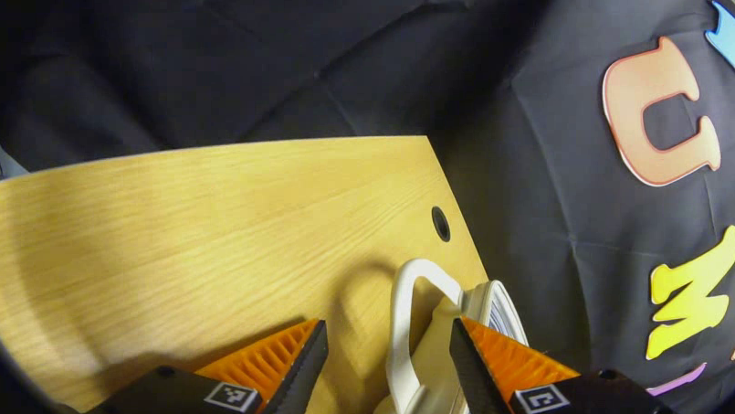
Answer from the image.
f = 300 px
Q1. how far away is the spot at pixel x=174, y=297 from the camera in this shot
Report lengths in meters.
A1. 0.082 m

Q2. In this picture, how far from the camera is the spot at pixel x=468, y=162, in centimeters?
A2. 46.1 cm

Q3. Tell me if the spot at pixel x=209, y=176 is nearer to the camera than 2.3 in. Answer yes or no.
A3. No

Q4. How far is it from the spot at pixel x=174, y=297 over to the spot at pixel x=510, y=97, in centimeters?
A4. 48.9 cm

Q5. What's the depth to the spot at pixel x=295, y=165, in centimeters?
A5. 16.3 cm

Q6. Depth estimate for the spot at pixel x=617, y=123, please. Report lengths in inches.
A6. 12.6 in

